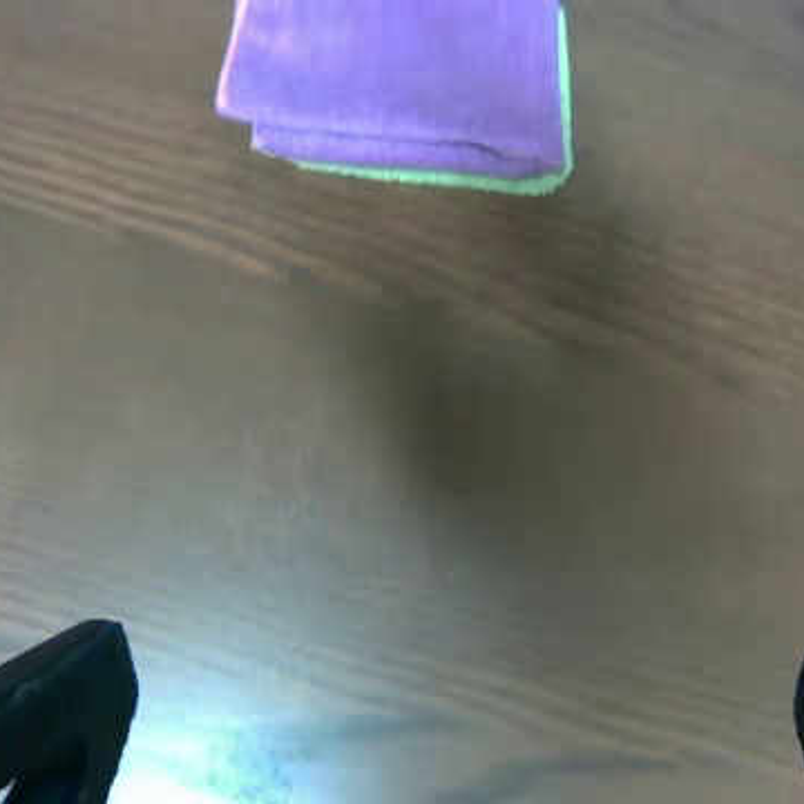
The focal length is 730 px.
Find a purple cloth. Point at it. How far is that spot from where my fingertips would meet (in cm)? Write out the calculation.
Where the fingertips would meet: pixel (451, 660), depth ≈ 9.5 cm
Purple cloth: pixel (412, 85), depth ≈ 33.0 cm
Ahead = object depth - fingertip depth = 33.0 - 9.5 = 23.5 cm
Right of the fingertips ≈ -2.1 cm
Down from the fingertips ≈ -17.9 cm
Straight-line distance = √(ahead² + right² + down²) = √(23.5² + (-2.1)² + (-17.9)²) = 29.6 cm
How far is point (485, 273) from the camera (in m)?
0.368
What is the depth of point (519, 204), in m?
0.380
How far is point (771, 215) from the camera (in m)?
0.403
